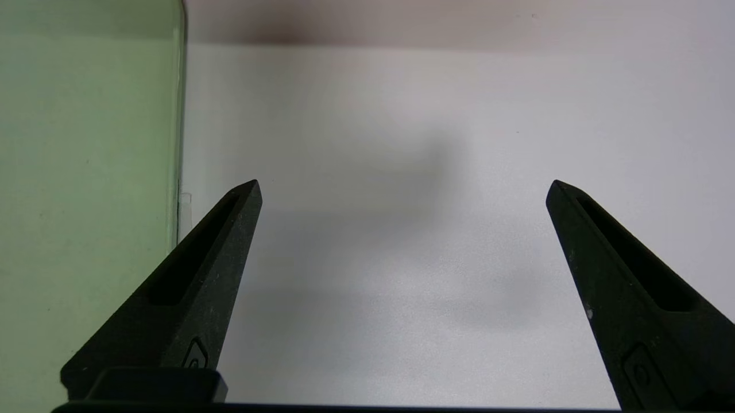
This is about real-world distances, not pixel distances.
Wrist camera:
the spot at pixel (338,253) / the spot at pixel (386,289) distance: 3.4 cm
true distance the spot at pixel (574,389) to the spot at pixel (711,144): 16.2 cm
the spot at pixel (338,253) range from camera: 21.2 cm
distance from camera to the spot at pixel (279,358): 21.1 cm
